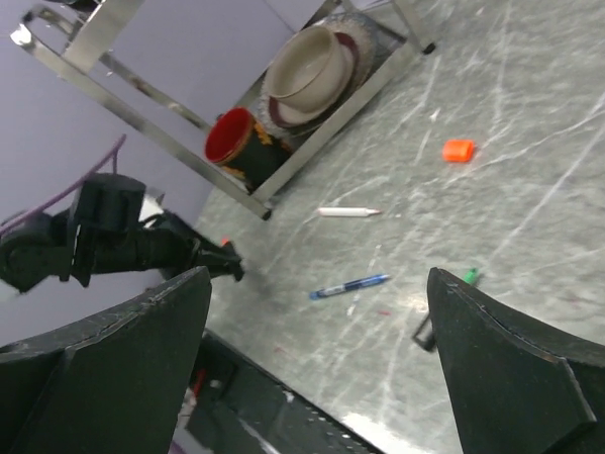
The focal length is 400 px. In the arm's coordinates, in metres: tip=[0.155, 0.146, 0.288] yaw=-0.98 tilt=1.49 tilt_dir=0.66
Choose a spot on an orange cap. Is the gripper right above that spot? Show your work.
Orange cap: at (459, 150)
Going straight down, the gripper lands at: (538, 397)
Gap right in the picture: about -0.015 m
Gap up in the picture: about 0.286 m
Picture right, in the arm's axes = (cos(yaw), sin(yaw)) = (cos(-0.98), sin(-0.98)) = (0.557, -0.830)
Picture up, in the arm's axes = (-sin(yaw), cos(yaw)) = (0.830, 0.557)
Move = gap right * picture right + gap up * picture up = -0.015 * (0.557, -0.830) + 0.286 * (0.830, 0.557) = (0.229, 0.172) m
Goal = tip + move = (0.155, 0.146) + (0.229, 0.172) = (0.384, 0.318) m
Distance to move = sqrt(0.229^2 + 0.172^2) = 0.286 m
Lined up (within 0.02 m)? 0.286 >= 0.02, so no
